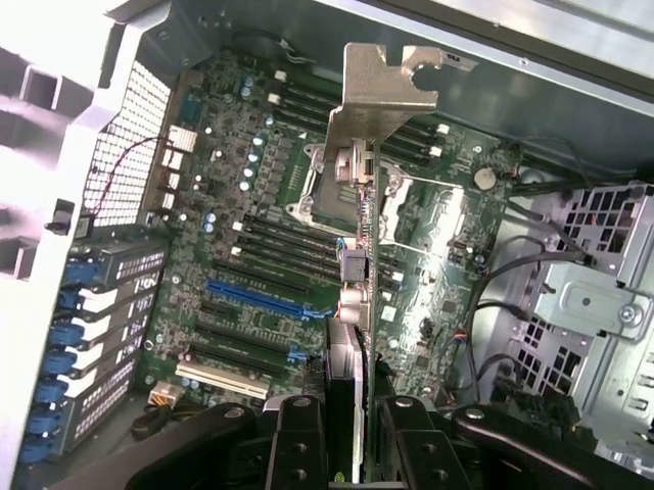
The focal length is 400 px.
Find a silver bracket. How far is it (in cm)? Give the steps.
Pixel: (579, 300)
Endpoints: (544, 287), (646, 321)
Size in the image = sqrt((646 - 544)^2 + (321 - 287)^2) = 108 px
Real size ≈ 8.4 cm
Depth = focal length * real size / size in the image = 400 * 8.4 / 108 = 31.1 cm
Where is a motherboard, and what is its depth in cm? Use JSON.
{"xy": [260, 224], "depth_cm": 36.2}
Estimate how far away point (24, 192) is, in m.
0.371
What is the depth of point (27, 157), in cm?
36.8
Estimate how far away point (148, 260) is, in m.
0.324
